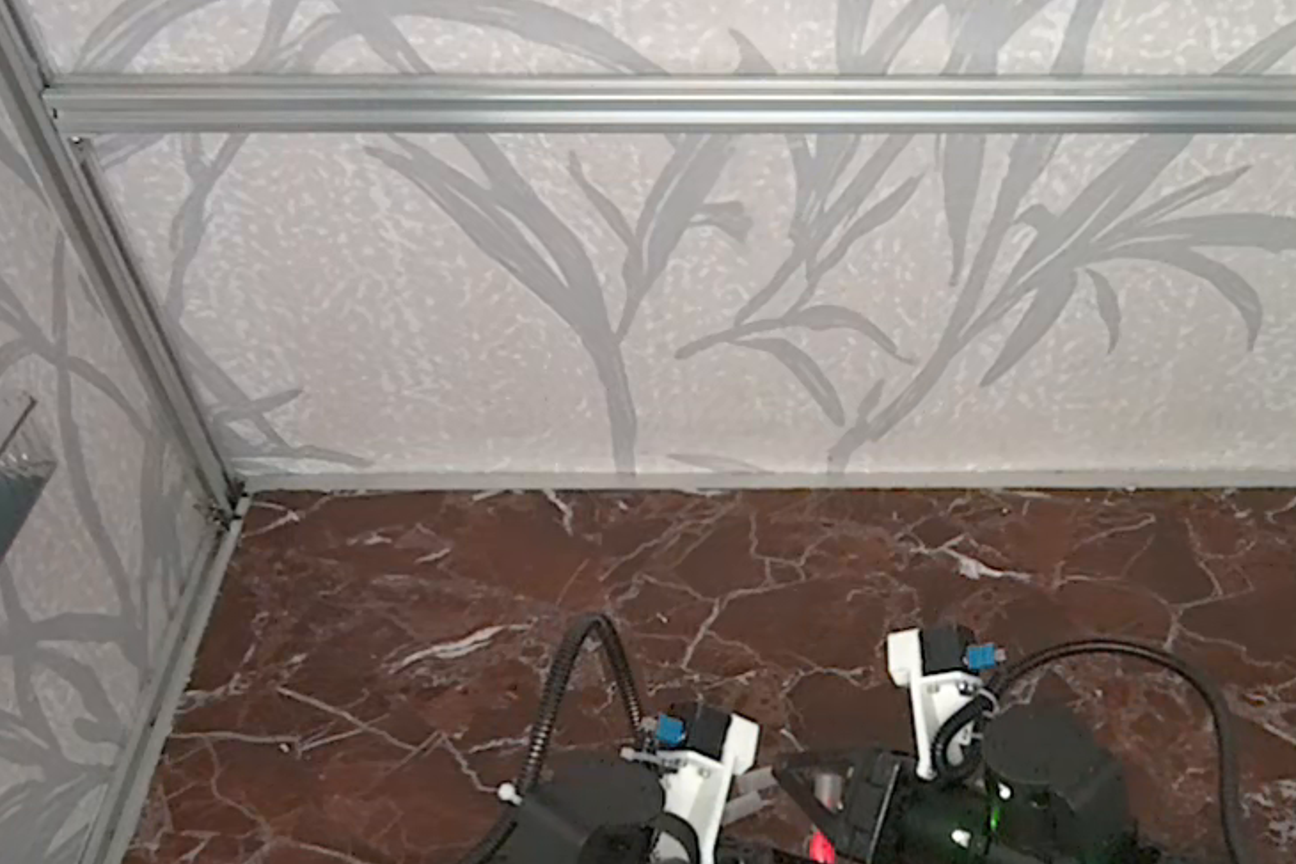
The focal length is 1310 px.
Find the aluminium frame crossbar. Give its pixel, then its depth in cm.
(89, 110), 95.5 cm
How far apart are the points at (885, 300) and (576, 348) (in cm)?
27.7
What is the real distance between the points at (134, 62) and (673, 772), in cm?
67.7
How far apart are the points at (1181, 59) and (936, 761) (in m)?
0.578
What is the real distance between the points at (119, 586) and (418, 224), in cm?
40.5
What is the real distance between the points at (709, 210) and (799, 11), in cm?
17.8
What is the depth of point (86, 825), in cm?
106.0
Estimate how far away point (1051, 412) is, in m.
1.232
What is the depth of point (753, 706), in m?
1.082
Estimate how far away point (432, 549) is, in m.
1.192
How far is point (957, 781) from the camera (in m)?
0.753
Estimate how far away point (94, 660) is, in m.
1.080
